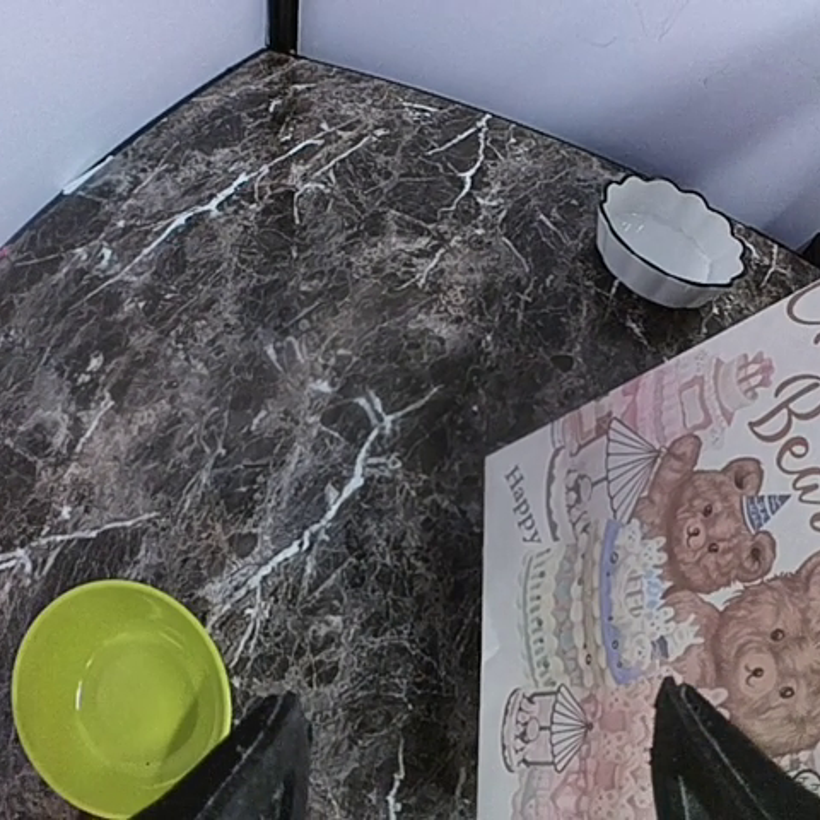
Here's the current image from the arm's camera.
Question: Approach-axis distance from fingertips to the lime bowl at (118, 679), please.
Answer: 103 mm

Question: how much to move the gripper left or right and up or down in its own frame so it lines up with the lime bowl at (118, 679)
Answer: left by 182 mm, down by 136 mm

